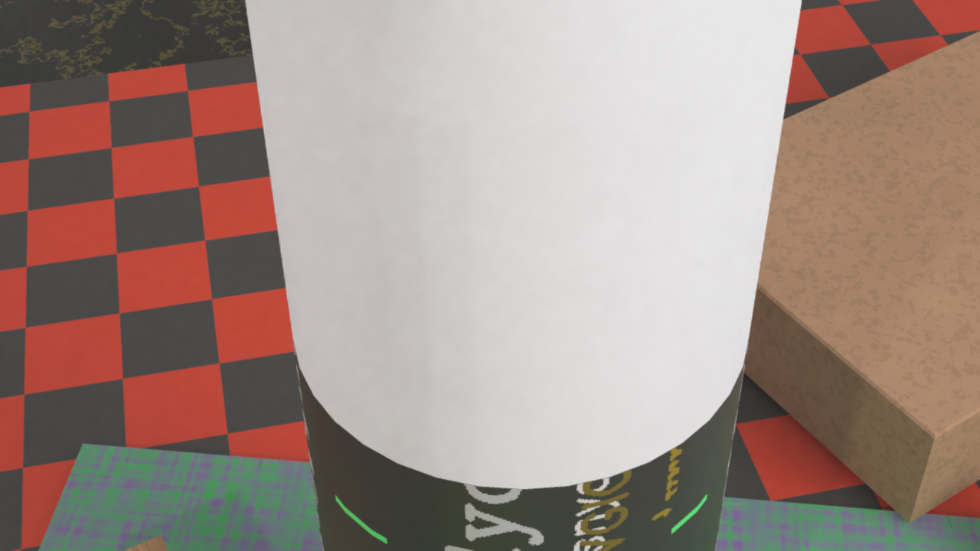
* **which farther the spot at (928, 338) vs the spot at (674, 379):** spot at (928, 338)
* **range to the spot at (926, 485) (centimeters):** 43.0
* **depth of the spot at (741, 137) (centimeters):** 22.0
